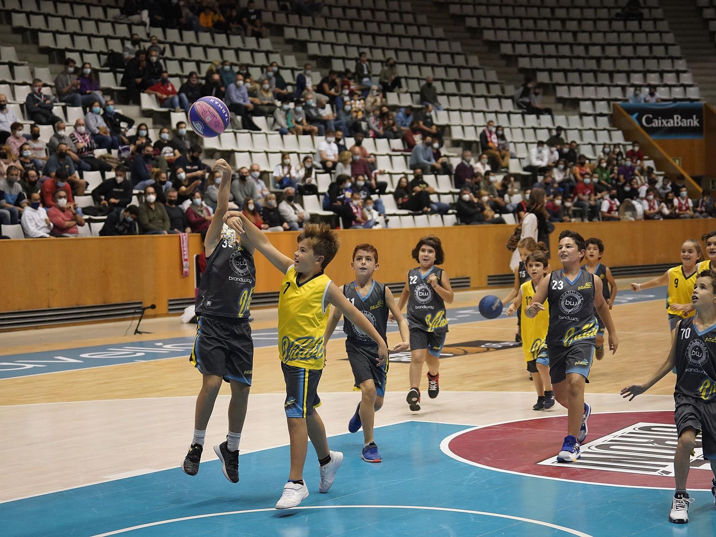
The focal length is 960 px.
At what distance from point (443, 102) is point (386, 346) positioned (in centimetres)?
2311

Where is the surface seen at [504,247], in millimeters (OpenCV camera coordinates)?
(3616, -510, 23753)

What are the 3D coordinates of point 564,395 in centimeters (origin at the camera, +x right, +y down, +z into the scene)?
(162, 100, 757)

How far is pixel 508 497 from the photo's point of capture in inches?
240

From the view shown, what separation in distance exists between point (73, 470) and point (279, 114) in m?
16.6

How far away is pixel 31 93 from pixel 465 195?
10107mm

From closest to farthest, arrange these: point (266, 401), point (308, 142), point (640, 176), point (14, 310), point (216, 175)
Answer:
point (266, 401), point (14, 310), point (216, 175), point (308, 142), point (640, 176)

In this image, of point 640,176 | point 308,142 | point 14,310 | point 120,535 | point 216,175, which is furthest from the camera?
point 640,176

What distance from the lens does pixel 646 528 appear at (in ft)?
17.7

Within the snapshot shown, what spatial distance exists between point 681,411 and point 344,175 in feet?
51.0

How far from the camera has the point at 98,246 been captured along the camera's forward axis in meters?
17.1

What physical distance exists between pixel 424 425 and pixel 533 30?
29.0 meters

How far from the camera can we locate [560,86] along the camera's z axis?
110 ft

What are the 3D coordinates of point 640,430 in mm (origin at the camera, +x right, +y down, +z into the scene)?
(2370, 1356, 8110)

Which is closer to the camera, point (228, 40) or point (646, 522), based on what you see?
point (646, 522)

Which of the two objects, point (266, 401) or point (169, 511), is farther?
point (266, 401)

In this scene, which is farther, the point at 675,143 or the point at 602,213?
the point at 675,143

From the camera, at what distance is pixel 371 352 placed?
763 centimetres

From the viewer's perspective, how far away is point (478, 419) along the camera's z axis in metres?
8.82

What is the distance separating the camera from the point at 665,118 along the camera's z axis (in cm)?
3330

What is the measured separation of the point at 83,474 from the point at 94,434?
148cm

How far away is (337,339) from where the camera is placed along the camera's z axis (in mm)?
15473

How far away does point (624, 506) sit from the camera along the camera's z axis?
19.3 feet
